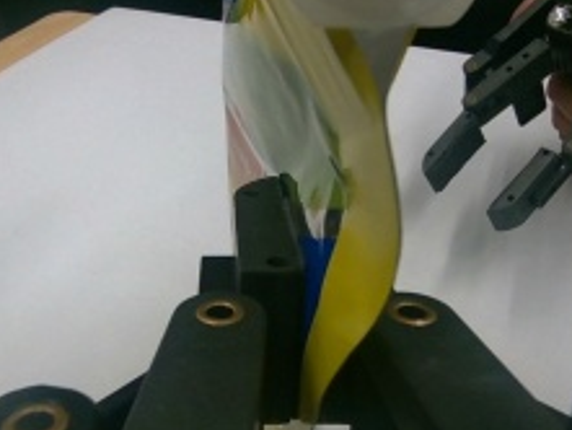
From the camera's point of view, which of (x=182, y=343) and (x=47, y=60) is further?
(x=47, y=60)

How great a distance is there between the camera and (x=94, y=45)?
0.549 metres

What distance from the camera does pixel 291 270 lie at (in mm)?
83

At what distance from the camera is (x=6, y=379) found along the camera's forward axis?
0.249m

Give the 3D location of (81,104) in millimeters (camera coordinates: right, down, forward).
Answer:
(-167, -89, 454)

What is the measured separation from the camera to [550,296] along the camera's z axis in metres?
0.299

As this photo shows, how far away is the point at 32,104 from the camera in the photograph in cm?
45.4

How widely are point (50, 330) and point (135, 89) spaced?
26.0cm

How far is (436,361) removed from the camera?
2.70 inches

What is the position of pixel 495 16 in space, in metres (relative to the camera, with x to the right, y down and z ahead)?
(0.233, -0.221, 0.660)

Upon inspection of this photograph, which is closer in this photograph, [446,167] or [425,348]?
[425,348]

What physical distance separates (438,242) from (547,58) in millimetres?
110

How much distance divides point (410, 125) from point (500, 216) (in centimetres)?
17.3

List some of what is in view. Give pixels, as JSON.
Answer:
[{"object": "pouch", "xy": [340, 135]}]

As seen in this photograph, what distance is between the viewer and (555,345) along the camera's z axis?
0.273m

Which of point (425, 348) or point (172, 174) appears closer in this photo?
point (425, 348)

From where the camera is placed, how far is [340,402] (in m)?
0.085

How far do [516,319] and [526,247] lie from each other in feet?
0.192
